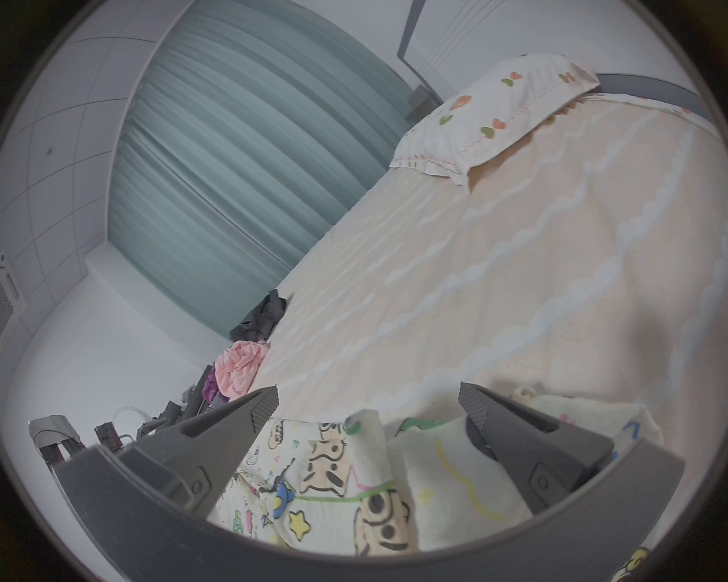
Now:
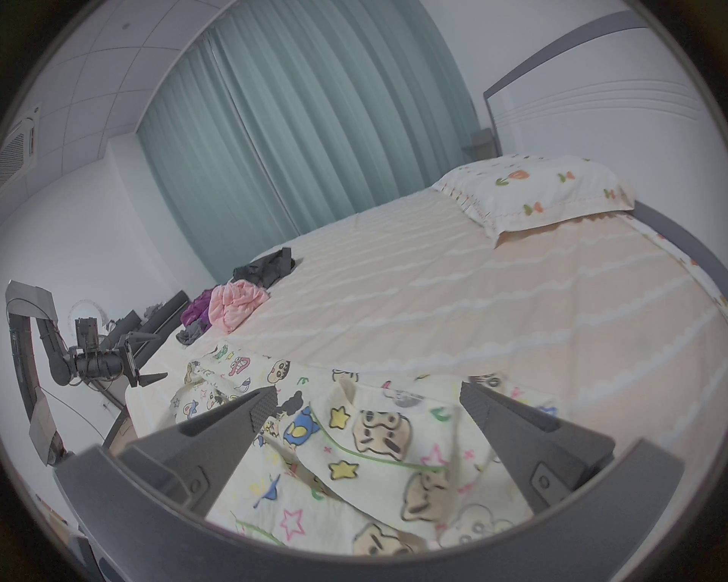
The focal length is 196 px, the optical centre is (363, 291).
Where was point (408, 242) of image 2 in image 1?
[379, 233]
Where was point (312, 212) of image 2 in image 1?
[295, 244]
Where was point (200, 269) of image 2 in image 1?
[218, 338]
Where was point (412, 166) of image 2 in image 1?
[366, 158]
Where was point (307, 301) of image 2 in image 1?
[297, 341]
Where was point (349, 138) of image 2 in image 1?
[295, 160]
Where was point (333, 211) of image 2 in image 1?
[313, 234]
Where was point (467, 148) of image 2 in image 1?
[410, 115]
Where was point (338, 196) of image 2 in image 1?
[310, 218]
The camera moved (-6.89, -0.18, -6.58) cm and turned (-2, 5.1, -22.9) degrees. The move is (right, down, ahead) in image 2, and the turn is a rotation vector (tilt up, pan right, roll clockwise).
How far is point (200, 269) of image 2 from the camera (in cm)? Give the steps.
In image 1: (218, 338)
Lens distortion: too large to triangulate
Estimated depth ≈ 215.3 cm
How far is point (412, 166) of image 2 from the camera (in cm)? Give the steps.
In image 1: (366, 158)
Lens distortion: too large to triangulate
Estimated depth ≈ 124.8 cm
